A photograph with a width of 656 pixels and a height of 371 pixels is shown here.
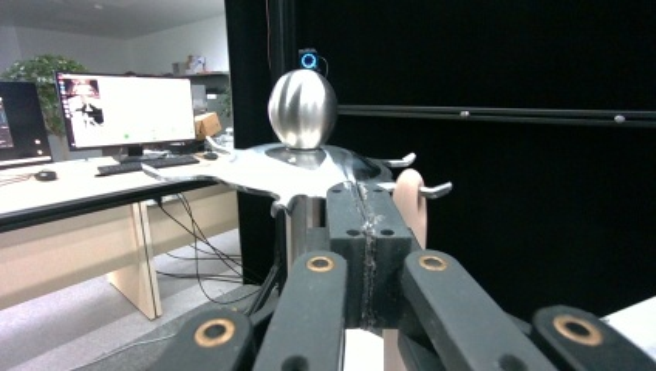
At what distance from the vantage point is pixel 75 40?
4.08m

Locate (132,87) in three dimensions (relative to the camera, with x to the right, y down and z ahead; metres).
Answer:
(-0.905, -0.455, 1.557)

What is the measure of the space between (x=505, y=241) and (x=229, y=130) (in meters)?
1.62

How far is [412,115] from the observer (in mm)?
1139

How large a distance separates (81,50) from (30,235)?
159.08 inches

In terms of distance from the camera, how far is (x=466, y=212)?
3.662 ft

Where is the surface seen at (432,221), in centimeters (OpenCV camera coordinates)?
(37.9, 13.3, 119.2)

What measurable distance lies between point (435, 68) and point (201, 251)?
1.76m

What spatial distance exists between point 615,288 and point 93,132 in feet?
6.60

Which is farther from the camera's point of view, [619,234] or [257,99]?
[257,99]

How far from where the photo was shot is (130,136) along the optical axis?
160.8cm

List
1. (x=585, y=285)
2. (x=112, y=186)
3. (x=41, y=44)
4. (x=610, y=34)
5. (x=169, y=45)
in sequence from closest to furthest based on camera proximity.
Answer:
(x=610, y=34) < (x=585, y=285) < (x=112, y=186) < (x=41, y=44) < (x=169, y=45)

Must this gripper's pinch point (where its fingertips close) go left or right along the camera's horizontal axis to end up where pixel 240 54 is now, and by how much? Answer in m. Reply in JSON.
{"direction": "left", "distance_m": 0.331}

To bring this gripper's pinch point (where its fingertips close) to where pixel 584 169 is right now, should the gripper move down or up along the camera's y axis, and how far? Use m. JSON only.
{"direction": "up", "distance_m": 0.048}

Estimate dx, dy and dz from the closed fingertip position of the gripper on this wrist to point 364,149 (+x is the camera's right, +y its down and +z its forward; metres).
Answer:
(0.138, -0.143, 1.180)

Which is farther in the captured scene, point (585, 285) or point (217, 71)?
point (217, 71)

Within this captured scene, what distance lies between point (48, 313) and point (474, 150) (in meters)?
2.04

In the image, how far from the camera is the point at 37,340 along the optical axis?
143.6cm

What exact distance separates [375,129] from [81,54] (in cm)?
457.8

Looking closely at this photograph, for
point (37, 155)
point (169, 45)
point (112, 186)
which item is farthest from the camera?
point (169, 45)

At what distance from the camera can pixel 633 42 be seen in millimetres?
814

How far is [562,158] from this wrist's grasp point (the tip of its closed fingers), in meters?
1.05

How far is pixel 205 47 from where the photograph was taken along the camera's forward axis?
438.3 centimetres

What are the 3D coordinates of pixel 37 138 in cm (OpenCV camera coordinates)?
(-121.4, -19.5, 140.0)

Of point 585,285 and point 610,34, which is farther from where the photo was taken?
point 585,285

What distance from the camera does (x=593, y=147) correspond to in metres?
0.89

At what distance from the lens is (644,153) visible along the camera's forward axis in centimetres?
83.4
